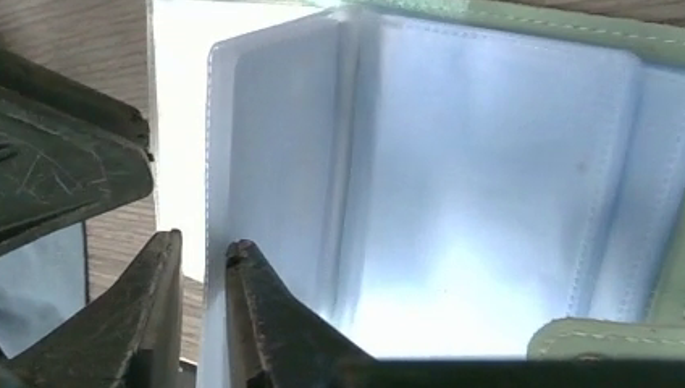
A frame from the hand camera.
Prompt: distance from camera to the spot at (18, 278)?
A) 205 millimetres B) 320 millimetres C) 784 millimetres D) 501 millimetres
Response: B

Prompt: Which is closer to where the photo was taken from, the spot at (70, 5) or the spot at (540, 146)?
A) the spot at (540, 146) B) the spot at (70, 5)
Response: A

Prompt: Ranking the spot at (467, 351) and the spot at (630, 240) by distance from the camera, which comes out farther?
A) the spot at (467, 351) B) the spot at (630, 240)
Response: A

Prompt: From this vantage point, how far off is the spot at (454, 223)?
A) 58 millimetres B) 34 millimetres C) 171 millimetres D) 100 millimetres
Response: C

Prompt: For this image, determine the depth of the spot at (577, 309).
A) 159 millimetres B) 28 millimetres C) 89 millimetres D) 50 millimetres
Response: A

